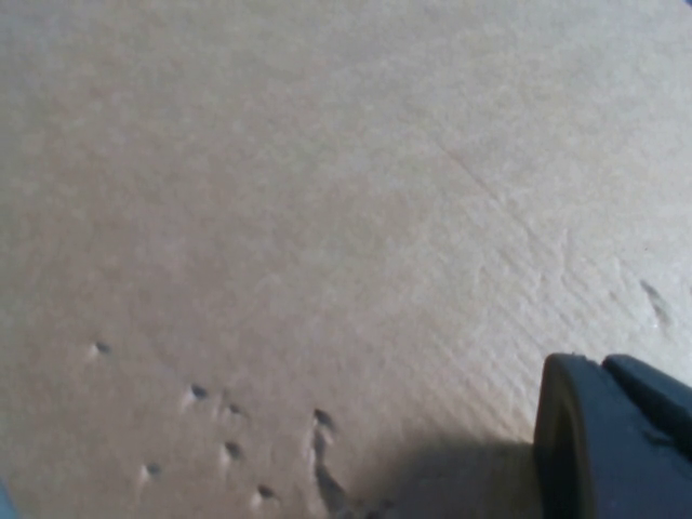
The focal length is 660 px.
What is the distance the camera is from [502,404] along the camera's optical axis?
0.120 m

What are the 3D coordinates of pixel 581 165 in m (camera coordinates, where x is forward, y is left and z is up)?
(0.168, -0.061, 0.025)

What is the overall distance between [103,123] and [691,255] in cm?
13.8

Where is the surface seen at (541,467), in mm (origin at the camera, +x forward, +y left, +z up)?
(111, -34, -34)

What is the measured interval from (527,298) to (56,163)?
0.096 m

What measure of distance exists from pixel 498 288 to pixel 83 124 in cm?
8.9

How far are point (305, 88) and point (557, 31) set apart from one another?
0.308 feet

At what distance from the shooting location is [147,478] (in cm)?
9.7

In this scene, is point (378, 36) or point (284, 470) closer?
point (284, 470)

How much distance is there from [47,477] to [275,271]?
50 mm

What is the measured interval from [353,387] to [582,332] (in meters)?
0.053

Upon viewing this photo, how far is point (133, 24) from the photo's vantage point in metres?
0.148

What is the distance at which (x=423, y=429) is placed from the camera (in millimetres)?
113

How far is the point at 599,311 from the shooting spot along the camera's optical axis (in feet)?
0.463

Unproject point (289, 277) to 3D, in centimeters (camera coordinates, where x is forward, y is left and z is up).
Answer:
(12.3, 1.0, -0.2)

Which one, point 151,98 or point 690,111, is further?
point 690,111

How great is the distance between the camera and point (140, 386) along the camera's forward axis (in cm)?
10.4

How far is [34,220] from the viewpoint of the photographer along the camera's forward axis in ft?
0.379

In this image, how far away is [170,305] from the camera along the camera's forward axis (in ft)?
0.372

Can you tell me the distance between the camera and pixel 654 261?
0.156 meters

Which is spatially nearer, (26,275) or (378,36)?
(26,275)
